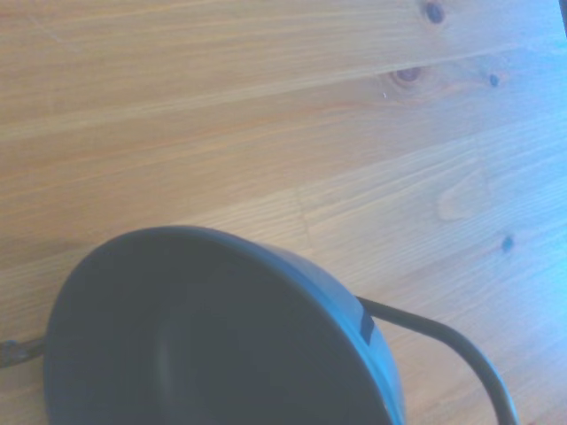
Query: how far away is point (563, 339) from the camera in this shot
Answer in centimetres.
Result: 36.1
Query: Depth of point (150, 57) from the viewer? Answer in centimetres.
Result: 23.6
Query: Can you see a bowl?
Result: Yes.
